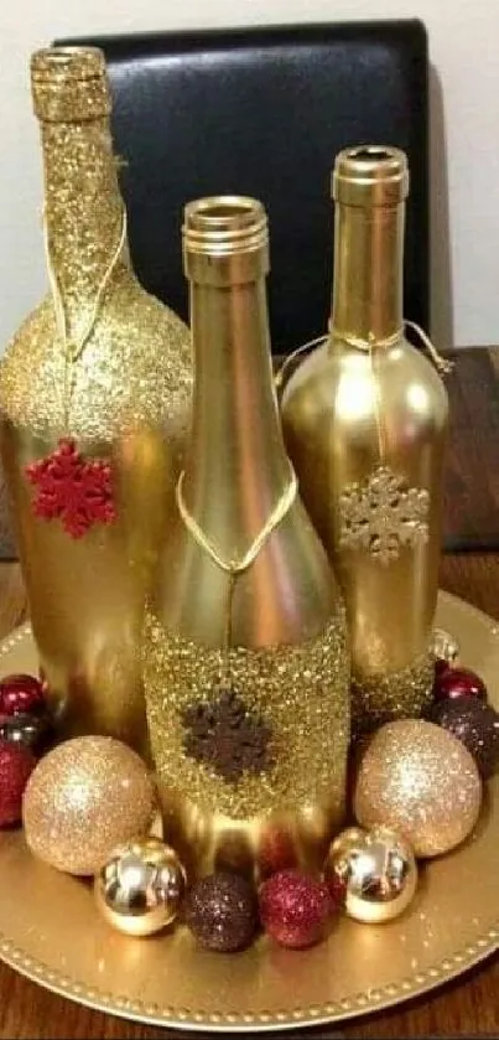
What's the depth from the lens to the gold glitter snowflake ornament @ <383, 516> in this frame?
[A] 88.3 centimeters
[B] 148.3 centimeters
A
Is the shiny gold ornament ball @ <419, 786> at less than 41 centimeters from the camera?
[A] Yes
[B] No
B
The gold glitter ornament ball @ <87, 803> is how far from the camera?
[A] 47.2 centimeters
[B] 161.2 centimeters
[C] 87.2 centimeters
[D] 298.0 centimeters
C
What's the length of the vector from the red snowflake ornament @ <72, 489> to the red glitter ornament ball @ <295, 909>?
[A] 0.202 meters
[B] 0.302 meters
A
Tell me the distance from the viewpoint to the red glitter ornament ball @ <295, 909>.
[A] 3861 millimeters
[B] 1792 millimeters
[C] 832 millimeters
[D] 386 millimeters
C
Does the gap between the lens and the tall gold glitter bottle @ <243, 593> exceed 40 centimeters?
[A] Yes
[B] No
A
